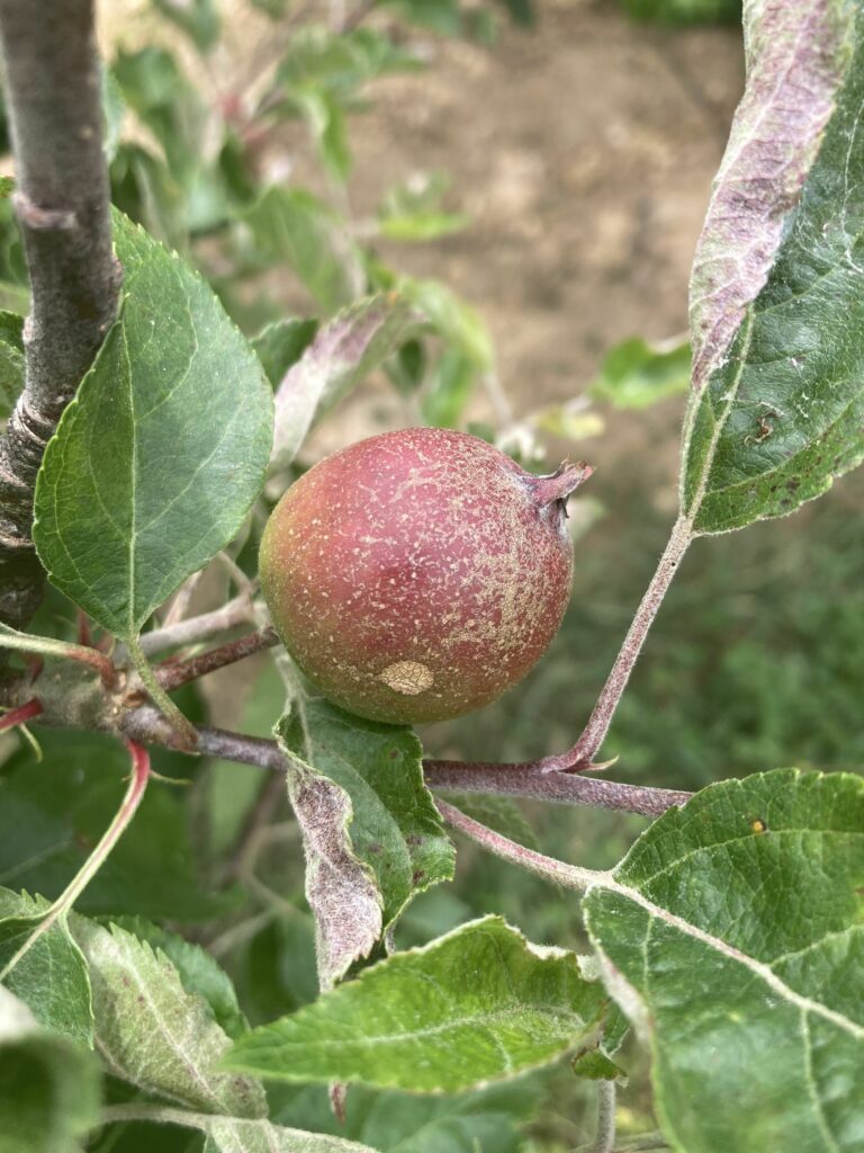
Prompt: Has the red apple skin at pixel (417, 573) got more than 44 cm of space between it and the camera? Yes or no?
Response: no

Prompt: For this image, is the tree branch at pixel (432, 769) less than 54 cm away from the camera? Yes or no?
Response: yes

Prompt: The purple-tinged leaf at pixel (361, 827): less than 30 cm from camera? Yes or no?
Response: yes

Prompt: I need the actual distance from the small green leaflet at pixel (151, 445) to the tree branch at pixel (432, 769), not the on-screen one. Reply in plain English.
Response: Best guess: 6.7 cm.

Prompt: Give me the depth of the small green leaflet at pixel (151, 445). Reply in plain English.
Response: 23.9 cm.

Prompt: Work out how far pixel (131, 366) is from the camera's viewpoint. Reply in plain English.
Response: It's roughly 23.2 cm from the lens.

Prompt: How far away does pixel (245, 401) sit from the point where this was shot? Reply in plain English.
Response: It's roughly 24.5 cm from the lens.

